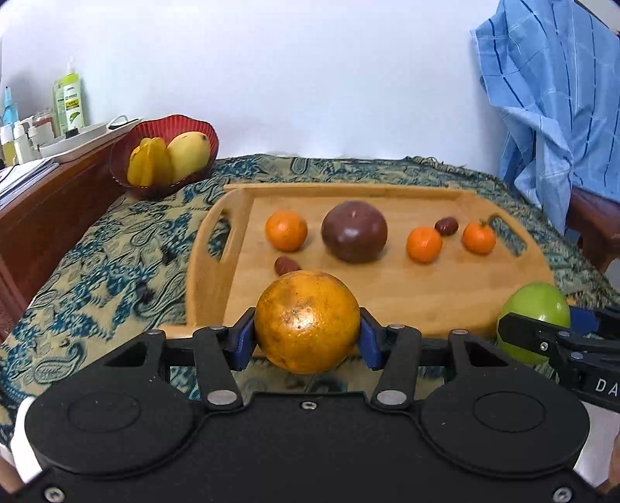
In a copy of this image mirrored top-to-bottom, is the starfruit to the left or right of the dark purple round fruit located at 353,231?
=> left
To push the mango toward the dark purple round fruit located at 353,231, which side of the mango does my hand go on, right or left, from the camera's view?
=> left
Split the photo with one vertical cut so the apple and the mango land in different parts: is the mango in the right or left part?
=> left
Quick one: tapping the starfruit to move it nearer the apple. right or left side, as seen in the image?
=> left
In top-left-origin pixel coordinates, would checking whether the y of the apple is below the y of the mango numerically return true?
=> no
